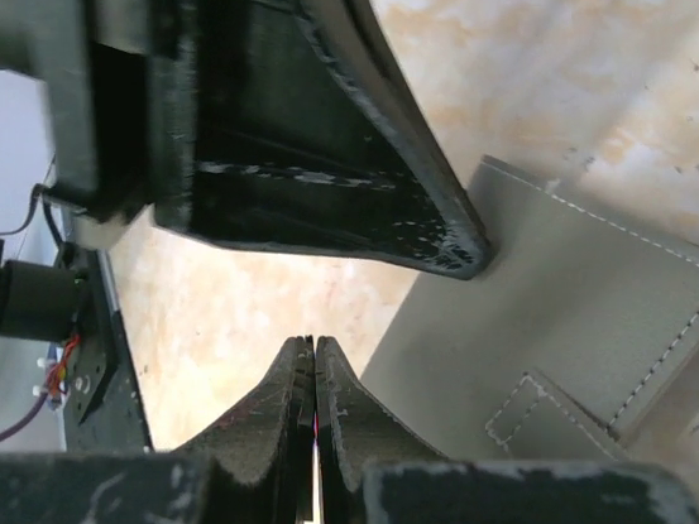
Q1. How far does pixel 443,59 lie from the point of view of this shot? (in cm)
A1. 20.3 centimetres

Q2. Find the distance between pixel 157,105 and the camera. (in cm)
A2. 11.6 centimetres

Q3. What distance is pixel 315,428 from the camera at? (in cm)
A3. 10.5 centimetres

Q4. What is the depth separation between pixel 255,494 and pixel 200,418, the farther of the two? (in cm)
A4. 24.6 centimetres

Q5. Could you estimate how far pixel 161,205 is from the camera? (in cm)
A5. 13.4 centimetres

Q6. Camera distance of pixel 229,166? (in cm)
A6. 12.9 centimetres

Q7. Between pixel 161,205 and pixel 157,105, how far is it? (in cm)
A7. 2.7 centimetres

